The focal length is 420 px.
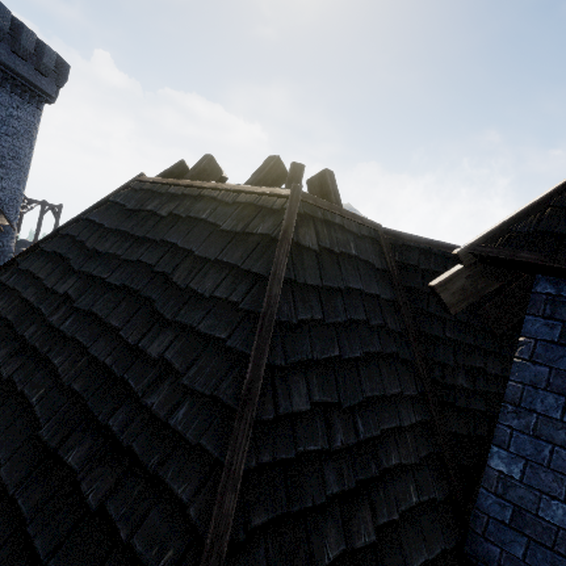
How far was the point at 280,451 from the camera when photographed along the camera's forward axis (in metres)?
2.47

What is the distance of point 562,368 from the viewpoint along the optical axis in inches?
127

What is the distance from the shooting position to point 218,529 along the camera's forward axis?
200 cm

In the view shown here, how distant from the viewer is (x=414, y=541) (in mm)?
3149

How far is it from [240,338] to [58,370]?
1.75m

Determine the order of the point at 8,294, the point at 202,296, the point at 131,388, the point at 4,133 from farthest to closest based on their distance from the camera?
the point at 4,133 → the point at 8,294 → the point at 202,296 → the point at 131,388

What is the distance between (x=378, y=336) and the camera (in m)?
3.82

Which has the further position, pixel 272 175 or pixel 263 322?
pixel 272 175

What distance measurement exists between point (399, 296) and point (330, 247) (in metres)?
1.09

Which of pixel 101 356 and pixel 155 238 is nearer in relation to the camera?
pixel 101 356

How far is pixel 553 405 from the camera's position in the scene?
3249 mm

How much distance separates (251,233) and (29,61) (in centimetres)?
3198

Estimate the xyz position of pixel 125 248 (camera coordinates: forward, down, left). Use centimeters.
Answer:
(443, -37, 168)

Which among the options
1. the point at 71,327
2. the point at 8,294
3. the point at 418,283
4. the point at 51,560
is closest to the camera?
the point at 51,560

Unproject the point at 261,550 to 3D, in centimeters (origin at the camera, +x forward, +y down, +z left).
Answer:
(216, 134, 11)

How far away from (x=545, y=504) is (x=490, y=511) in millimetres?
418

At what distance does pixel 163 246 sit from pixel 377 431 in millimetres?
2555

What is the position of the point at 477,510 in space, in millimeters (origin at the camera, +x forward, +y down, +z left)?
(3546, 1853, -1589)

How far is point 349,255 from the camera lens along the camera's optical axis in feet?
13.1

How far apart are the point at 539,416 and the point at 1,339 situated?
16.4 ft

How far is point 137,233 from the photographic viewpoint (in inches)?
177

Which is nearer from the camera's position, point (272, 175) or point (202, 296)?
point (202, 296)

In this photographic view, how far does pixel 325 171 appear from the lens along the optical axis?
14.8ft
